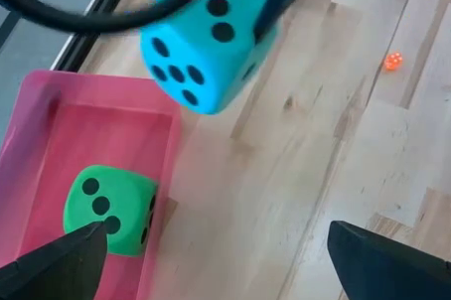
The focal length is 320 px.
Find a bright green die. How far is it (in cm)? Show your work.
Location: (111, 194)
Opposite edges: (67, 198), (151, 220)
Size in the image = √((151 − 67)² + (220 − 198)²) = 87 px
True size ≈ 8.2 cm
Distance = focal length × true size / size in the image = 320 × 8.2 / 87 = 30.2 cm
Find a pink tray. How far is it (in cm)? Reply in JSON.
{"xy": [91, 119], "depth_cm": 41.7}
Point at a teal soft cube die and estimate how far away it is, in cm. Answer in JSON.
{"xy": [204, 56], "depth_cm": 21.1}
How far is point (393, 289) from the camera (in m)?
0.077
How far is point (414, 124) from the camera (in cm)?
36.3
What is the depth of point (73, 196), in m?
0.307
